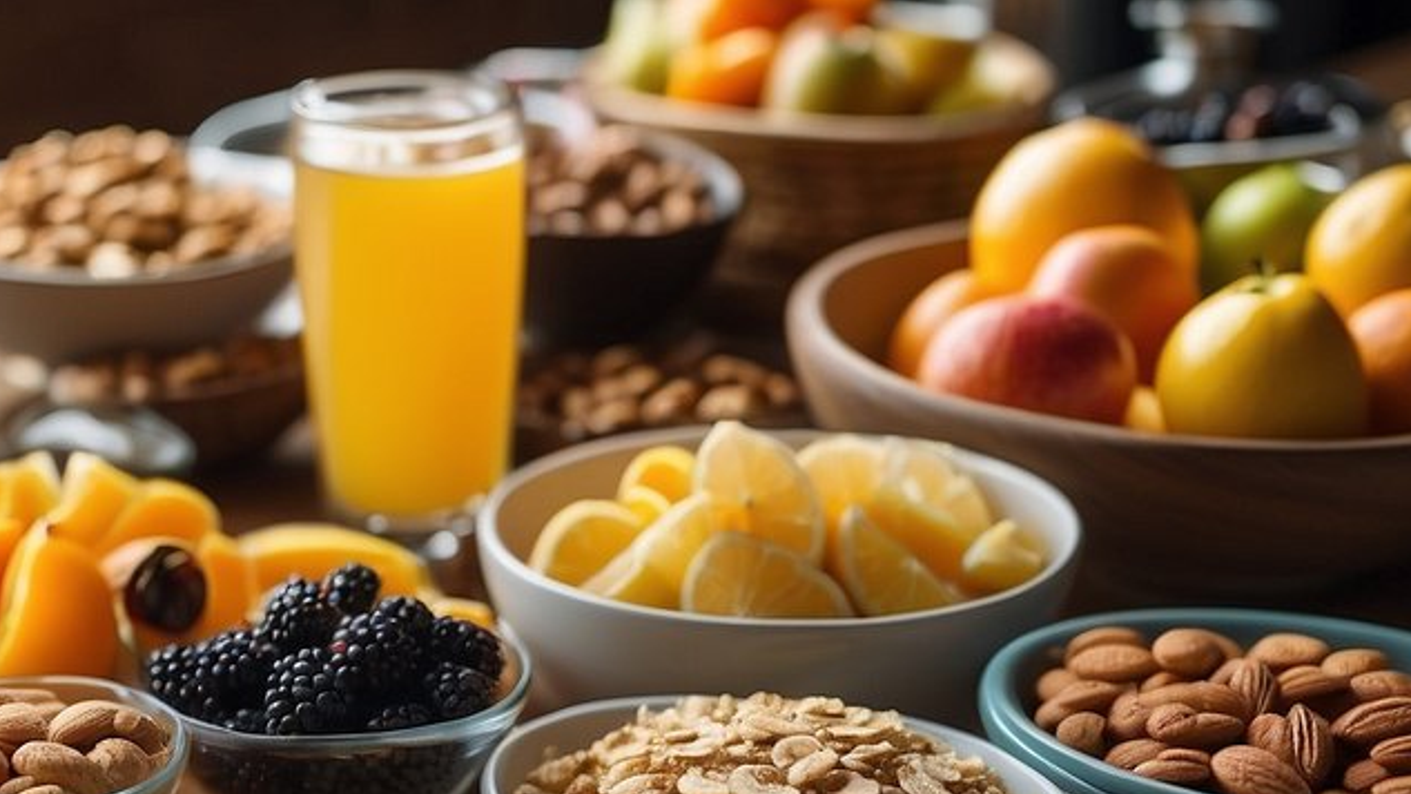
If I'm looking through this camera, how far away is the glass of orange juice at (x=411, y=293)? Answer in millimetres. Somewhere near 1262 millimetres.
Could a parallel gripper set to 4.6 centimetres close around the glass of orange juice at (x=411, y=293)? no
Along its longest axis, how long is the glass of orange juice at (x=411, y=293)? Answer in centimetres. 15.3 centimetres end to end.
